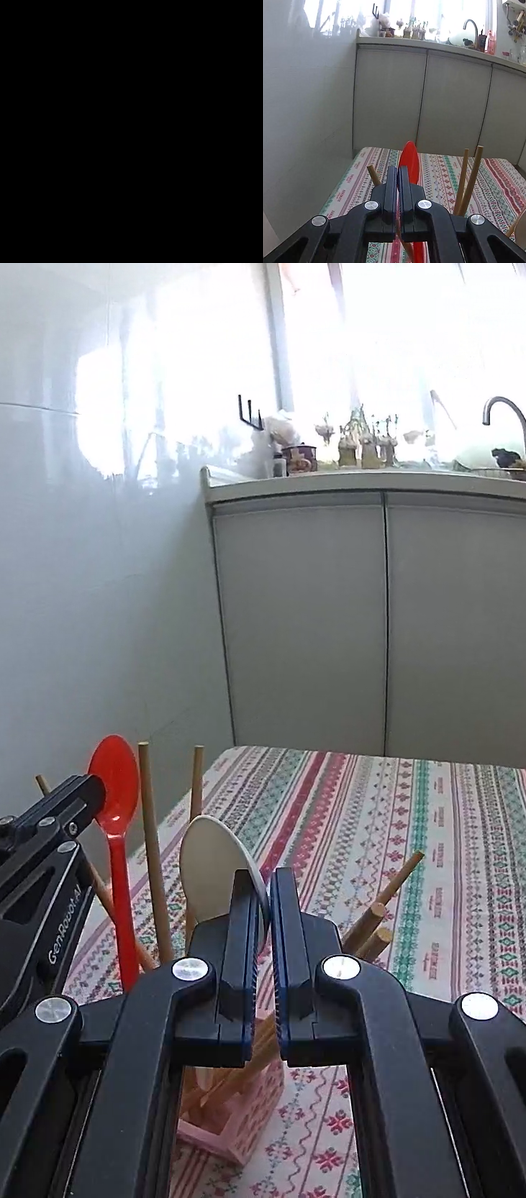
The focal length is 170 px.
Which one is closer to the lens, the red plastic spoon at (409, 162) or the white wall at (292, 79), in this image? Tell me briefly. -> The red plastic spoon, I think.
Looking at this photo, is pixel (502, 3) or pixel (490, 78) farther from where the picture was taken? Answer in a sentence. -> I think pixel (502, 3).
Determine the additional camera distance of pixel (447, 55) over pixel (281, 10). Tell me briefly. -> About 58.6cm.
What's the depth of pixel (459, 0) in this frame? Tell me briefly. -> Roughly 125.6cm.
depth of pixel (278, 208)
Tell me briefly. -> About 37.8cm from the camera.
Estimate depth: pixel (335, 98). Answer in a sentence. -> That's 73.8cm.
